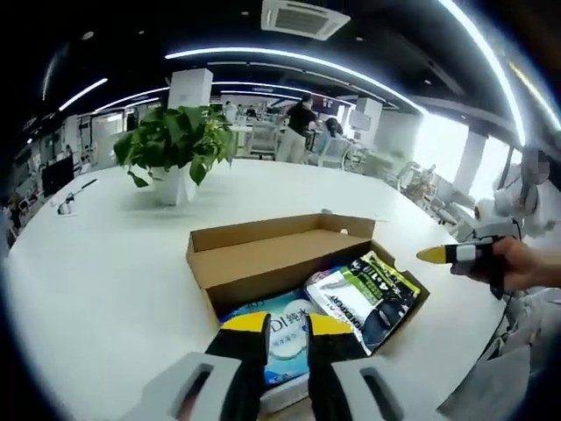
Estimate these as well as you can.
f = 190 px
The photo places the spot at pixel 378,83 at a depth of 9.4ft.
Along the camera's viewing axis, the spot at pixel 401,174 is 8.0ft out.
How much farther the spot at pixel 393,182 is than the spot at pixel 336,182 from the camera: 5.5ft.
Of the spot at pixel 348,163 and the spot at pixel 157,301, the one with the larger depth is the spot at pixel 348,163.
The distance between the camera and the spot at pixel 141,282 comes out to 0.8ft.
